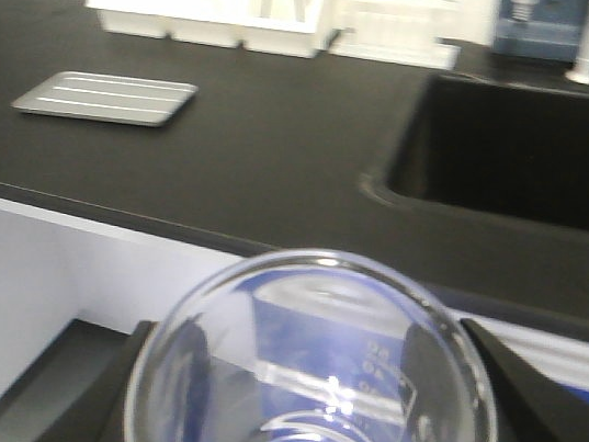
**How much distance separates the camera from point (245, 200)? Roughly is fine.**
64 centimeters

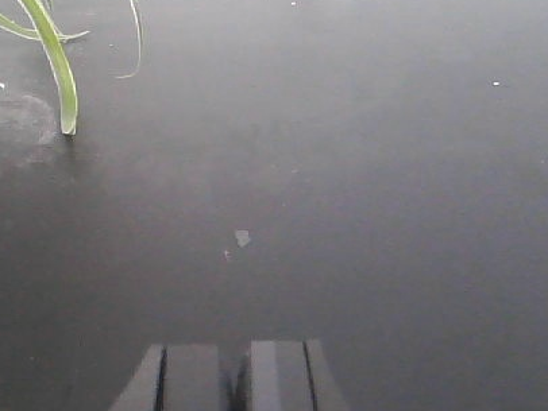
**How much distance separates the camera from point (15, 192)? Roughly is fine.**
40 centimeters

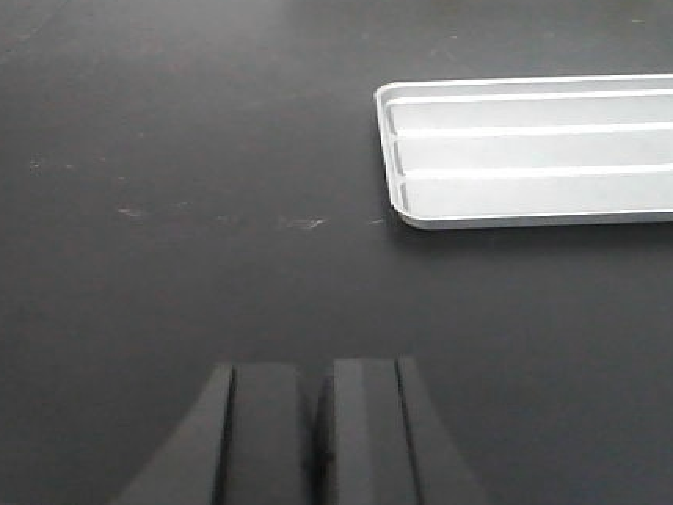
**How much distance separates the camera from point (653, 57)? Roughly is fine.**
53 centimeters

